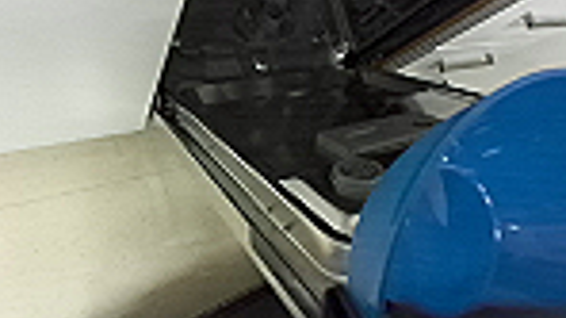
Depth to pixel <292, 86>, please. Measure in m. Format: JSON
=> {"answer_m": 0.825}
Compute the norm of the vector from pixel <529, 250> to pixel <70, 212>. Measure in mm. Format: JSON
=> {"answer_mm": 888}
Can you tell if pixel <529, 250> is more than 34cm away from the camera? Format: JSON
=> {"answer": false}
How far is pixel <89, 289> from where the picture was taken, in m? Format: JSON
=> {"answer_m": 0.810}
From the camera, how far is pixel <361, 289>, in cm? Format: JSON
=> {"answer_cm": 12.3}
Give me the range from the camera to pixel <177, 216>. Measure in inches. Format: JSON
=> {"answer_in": 36.0}
